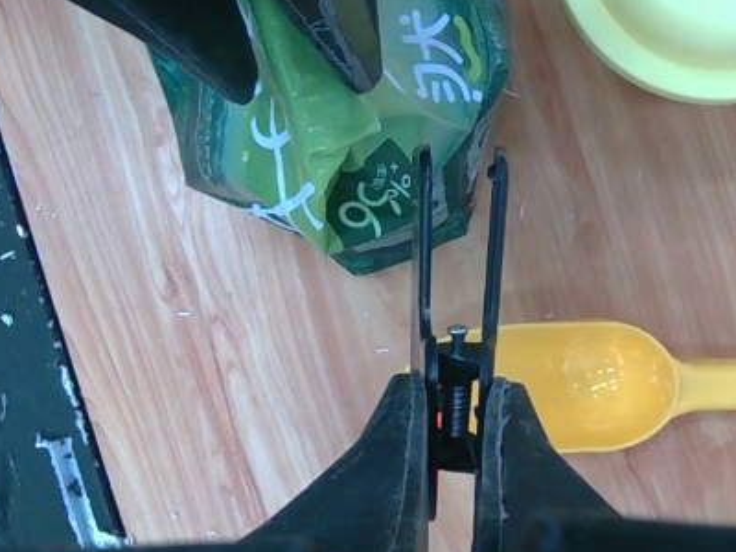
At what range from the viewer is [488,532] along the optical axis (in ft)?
0.26

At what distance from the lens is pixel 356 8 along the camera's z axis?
0.19 meters

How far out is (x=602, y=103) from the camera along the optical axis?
38.7 cm

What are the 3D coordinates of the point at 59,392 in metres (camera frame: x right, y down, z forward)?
(-0.150, 0.058, 0.404)

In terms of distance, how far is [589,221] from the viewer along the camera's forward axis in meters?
0.39

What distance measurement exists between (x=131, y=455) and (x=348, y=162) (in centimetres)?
24.7

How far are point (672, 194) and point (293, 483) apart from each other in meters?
0.24

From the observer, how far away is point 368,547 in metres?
0.07

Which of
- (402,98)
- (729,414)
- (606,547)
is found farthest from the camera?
(729,414)

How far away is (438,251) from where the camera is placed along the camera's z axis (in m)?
0.39

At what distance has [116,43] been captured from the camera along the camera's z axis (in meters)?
0.41

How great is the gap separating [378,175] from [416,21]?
48 millimetres

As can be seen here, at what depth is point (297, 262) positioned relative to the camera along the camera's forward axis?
398mm

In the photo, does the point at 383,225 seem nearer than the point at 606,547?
No

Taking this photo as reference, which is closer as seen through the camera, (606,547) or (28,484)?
(606,547)

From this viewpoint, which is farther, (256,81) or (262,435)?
(262,435)

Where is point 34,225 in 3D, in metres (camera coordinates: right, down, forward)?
(-0.164, -0.025, 0.411)

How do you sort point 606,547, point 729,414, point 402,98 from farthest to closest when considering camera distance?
1. point 729,414
2. point 402,98
3. point 606,547

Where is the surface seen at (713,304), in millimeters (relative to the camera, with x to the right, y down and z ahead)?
(172, 14, 377)

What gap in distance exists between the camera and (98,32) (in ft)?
1.35

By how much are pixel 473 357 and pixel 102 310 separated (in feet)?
0.99

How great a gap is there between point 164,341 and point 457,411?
29.1cm

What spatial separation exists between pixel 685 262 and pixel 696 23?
0.433ft
